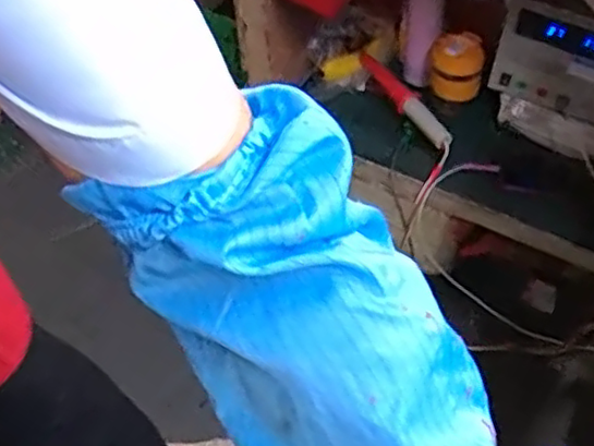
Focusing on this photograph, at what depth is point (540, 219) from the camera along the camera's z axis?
1038 millimetres

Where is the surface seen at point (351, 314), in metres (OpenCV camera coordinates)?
(0.020, 0.033, 0.259)

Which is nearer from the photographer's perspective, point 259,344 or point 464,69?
point 259,344

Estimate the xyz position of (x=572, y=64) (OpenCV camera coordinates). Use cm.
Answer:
(42.2, -24.1, 102.4)

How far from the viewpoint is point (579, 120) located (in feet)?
3.518

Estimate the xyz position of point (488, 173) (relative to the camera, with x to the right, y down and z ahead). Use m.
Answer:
(0.300, -0.077, 1.070)

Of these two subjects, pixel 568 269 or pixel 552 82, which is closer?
pixel 552 82

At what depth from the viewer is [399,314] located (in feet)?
0.856

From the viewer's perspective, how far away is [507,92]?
110.8cm

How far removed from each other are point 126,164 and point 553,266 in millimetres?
1098

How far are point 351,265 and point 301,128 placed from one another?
0.178 feet

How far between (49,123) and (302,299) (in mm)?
107

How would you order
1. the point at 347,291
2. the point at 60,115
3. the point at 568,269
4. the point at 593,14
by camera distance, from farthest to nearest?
the point at 568,269, the point at 593,14, the point at 347,291, the point at 60,115

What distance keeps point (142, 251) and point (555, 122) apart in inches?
37.68

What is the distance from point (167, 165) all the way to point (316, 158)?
0.056 m

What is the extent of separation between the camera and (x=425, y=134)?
3.555ft

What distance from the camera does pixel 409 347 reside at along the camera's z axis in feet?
0.847

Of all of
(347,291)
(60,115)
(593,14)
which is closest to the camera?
(60,115)

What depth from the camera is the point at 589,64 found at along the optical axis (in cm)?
101.1

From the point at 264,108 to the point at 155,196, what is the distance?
63 millimetres

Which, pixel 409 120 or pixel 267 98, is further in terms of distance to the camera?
pixel 409 120

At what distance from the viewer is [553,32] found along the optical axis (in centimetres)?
100.2

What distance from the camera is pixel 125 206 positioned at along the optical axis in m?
0.266
